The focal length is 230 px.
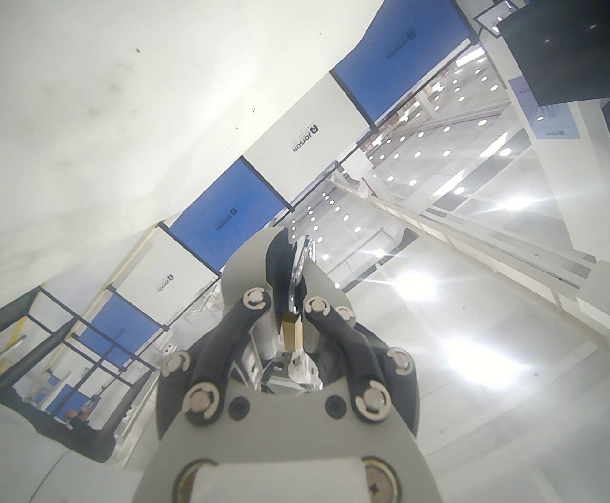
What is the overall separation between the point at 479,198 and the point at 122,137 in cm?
662.1

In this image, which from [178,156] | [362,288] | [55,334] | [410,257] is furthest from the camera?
[362,288]

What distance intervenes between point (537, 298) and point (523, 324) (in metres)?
0.527

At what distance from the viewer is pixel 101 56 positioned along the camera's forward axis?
0.303 feet

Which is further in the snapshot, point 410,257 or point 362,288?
point 362,288

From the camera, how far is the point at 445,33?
2.412m

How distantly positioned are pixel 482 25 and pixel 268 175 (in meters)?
2.690

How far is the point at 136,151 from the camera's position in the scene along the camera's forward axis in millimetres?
181

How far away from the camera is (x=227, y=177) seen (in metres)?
3.039

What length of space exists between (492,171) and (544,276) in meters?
2.518

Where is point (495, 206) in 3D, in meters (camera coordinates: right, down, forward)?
(4.280, -0.971, 4.692)

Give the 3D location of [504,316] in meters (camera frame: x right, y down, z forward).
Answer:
(4.009, 1.248, 4.166)

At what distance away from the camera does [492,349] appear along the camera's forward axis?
4185 millimetres

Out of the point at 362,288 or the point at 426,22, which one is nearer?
the point at 426,22

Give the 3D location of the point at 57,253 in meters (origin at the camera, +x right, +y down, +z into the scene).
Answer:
(-0.244, 0.002, 0.218)

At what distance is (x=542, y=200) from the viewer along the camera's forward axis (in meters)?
3.817

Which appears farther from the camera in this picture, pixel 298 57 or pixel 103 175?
pixel 298 57

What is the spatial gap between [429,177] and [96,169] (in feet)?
24.767

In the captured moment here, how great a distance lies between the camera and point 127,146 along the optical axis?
0.167 m

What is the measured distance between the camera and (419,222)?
5.916m

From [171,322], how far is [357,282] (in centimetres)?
545.3

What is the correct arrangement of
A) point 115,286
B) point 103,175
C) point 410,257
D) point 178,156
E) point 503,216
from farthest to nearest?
1. point 410,257
2. point 503,216
3. point 115,286
4. point 178,156
5. point 103,175

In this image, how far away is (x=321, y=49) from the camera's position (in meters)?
0.341
